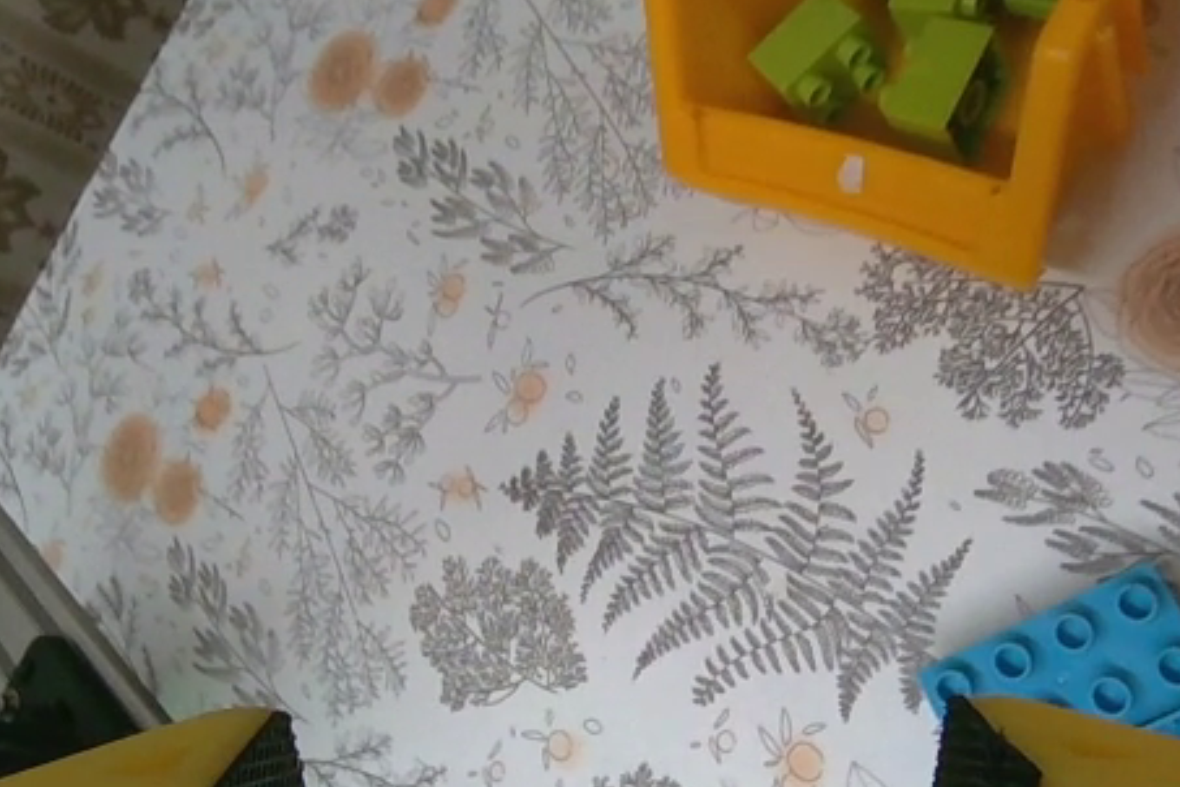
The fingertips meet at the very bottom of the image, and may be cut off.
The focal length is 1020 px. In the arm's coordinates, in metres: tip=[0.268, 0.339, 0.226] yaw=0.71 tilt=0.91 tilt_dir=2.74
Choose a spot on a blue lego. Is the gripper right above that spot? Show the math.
Blue lego: pixel (1069, 652)
Going straight down, the gripper lands at: (1008, 730)
Offset right in the picture ≈ 0.020 m
Offset up in the picture ≈ 0.017 m
Picture right, in the arm's axes = (cos(yaw), sin(yaw)) = (cos(0.71), sin(0.71)) = (0.758, 0.652)
Picture up, in the arm's axes = (-sin(yaw), cos(yaw)) = (-0.652, 0.758)
Move = offset right × picture right + offset up × picture up = 0.020 × (0.758, 0.652) + 0.017 × (-0.652, 0.758) = (0.004, 0.026) m
Target = tip + move = (0.268, 0.339) + (0.004, 0.026) = (0.272, 0.365) m
Distance to move = √(0.004² + 0.026²) = 0.026 m
Lined up (within 0.02 m)? 0.026 ≥ 0.02, so no
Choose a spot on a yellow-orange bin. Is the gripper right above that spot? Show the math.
Yellow-orange bin: pixel (913, 170)
Going straight down, the gripper lands at: (1008, 730)
Offset right in the picture ≈ 0.004 m
Offset up in the picture ≈ 0.139 m
Picture right, in the arm's axes = (cos(yaw), sin(yaw)) = (cos(0.71), sin(0.71)) = (0.758, 0.652)
Picture up, in the arm's axes = (-sin(yaw), cos(yaw)) = (-0.652, 0.758)
Move = offset right × picture right + offset up × picture up = 0.004 × (0.758, 0.652) + 0.139 × (-0.652, 0.758) = (-0.088, 0.108) m
Target = tip + move = (0.268, 0.339) + (-0.088, 0.108) = (0.180, 0.447) m
Distance to move = √((-0.088)² + 0.108²) = 0.139 m
Lined up (within 0.02 m)? 0.139 ≥ 0.02, so no
